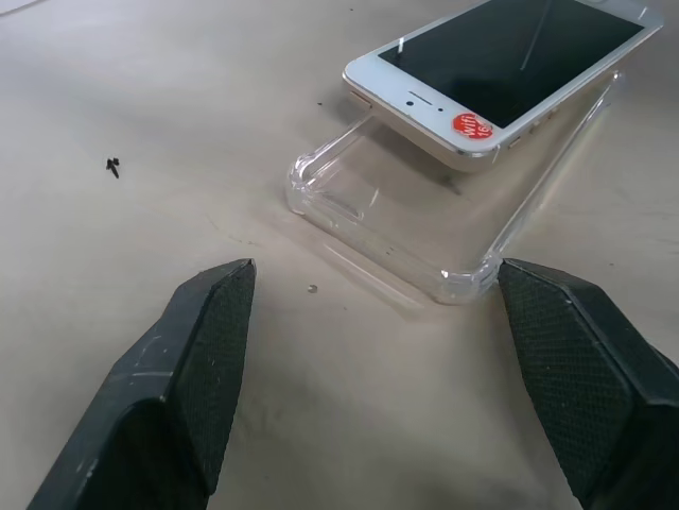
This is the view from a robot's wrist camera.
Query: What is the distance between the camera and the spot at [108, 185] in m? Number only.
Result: 0.124
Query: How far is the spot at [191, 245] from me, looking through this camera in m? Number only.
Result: 0.111
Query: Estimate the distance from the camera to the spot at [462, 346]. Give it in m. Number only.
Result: 0.094
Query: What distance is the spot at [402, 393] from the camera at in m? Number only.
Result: 0.088
